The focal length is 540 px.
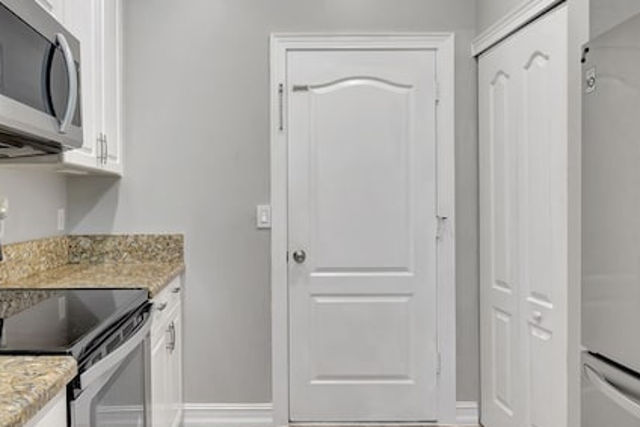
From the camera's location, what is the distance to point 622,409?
5.12ft

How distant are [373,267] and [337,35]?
1.28 meters

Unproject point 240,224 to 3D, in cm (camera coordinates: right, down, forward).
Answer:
(-44, 6, 291)

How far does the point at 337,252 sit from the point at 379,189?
1.36 feet

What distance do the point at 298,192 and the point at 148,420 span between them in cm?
145

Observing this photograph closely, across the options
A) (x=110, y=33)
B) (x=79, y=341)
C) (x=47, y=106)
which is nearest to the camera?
(x=79, y=341)

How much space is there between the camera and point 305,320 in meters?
2.95

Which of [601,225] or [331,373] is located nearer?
[601,225]

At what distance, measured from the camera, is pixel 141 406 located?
1.73 metres

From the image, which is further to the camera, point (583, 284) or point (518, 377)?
point (518, 377)

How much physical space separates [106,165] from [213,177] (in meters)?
0.61

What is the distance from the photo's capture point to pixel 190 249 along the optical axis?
288 centimetres

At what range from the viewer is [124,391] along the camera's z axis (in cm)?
150

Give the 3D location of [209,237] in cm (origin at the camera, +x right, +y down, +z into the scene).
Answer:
(-61, 13, 289)

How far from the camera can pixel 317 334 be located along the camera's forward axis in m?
2.96

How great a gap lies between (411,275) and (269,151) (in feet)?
3.35

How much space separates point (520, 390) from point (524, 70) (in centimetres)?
144

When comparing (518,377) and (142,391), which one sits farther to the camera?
(518,377)

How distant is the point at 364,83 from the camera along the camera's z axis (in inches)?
116

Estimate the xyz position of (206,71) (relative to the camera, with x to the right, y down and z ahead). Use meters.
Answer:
(-0.62, -0.77, 2.87)

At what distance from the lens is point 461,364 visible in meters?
3.05

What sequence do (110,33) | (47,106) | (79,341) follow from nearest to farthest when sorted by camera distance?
(79,341)
(47,106)
(110,33)

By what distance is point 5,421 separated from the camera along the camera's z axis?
0.75 metres
